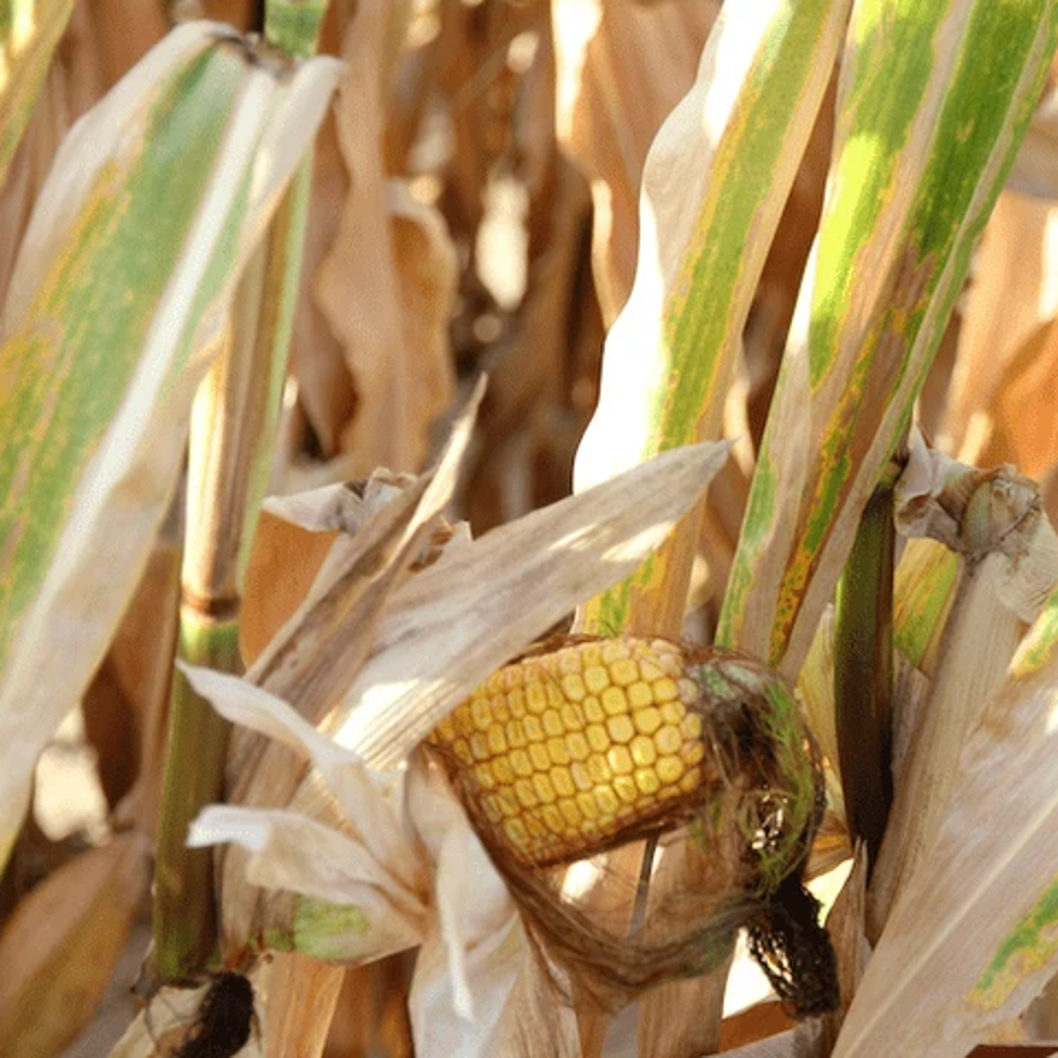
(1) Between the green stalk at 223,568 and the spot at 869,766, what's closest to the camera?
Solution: Pretty sure it's the green stalk at 223,568.
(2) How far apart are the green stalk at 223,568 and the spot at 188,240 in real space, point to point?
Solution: The distance is about 7.3 cm.
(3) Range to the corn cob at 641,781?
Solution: Depth: 71.1 cm.
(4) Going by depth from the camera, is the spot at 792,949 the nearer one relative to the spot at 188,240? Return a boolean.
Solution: False
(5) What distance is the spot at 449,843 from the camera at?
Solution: The camera is 68.2 cm from the spot at 449,843.
